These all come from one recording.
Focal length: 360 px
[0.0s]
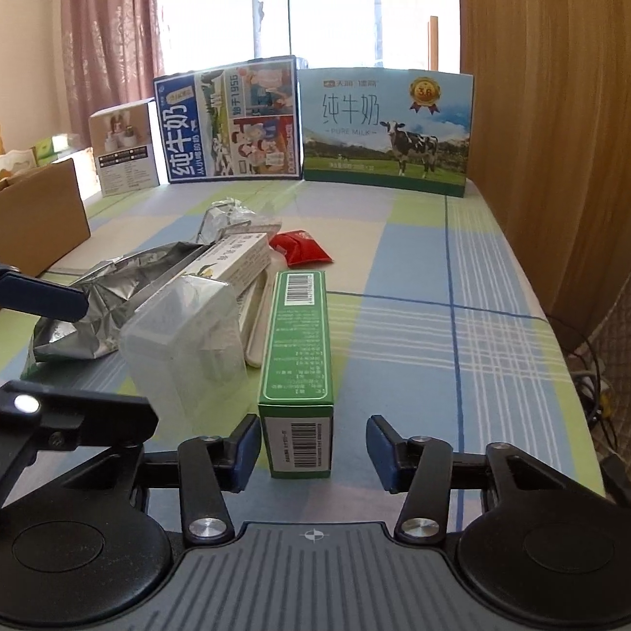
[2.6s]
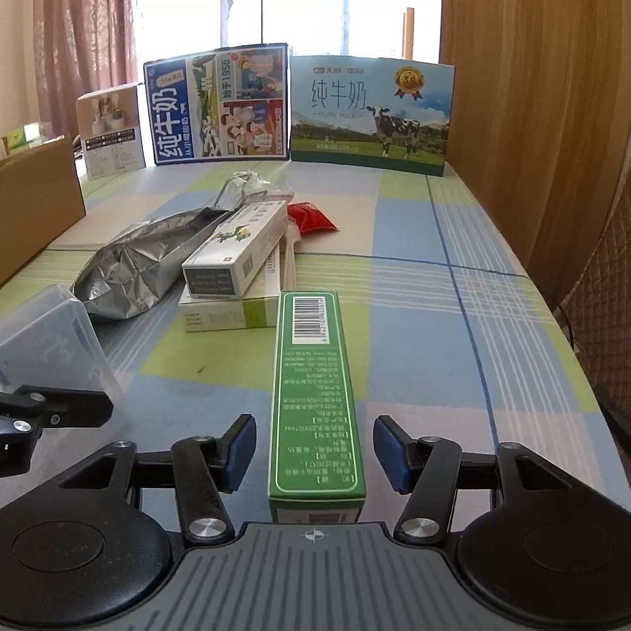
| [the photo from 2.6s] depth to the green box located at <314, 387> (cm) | 11.9 |
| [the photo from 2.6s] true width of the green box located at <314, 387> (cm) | 2.6 |
